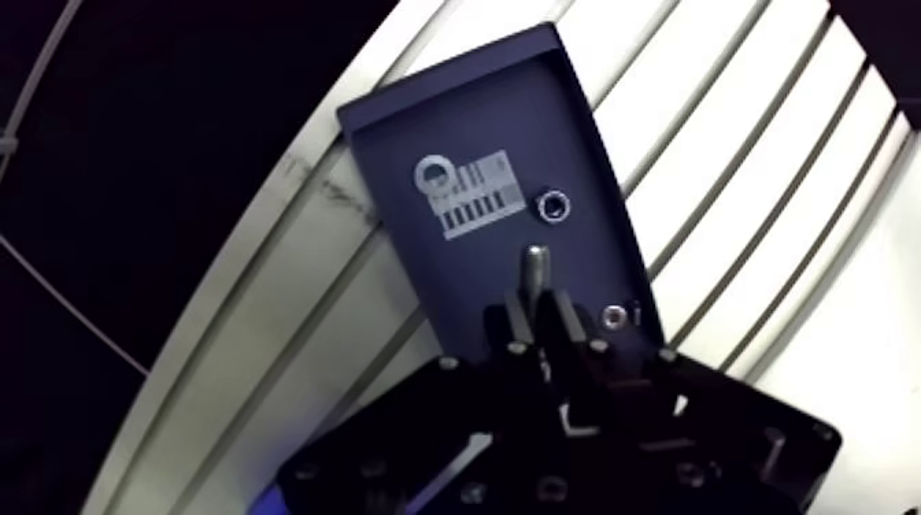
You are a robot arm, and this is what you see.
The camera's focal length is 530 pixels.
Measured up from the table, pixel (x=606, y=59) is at 0 centimeters.
